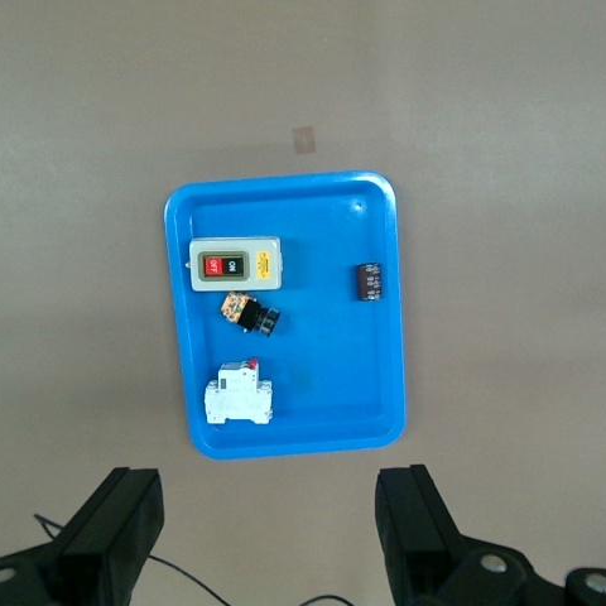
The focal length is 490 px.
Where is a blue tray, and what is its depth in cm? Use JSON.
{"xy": [331, 356], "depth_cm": 60.6}
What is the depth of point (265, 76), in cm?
55.0
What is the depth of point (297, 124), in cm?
56.0
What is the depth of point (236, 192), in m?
0.55
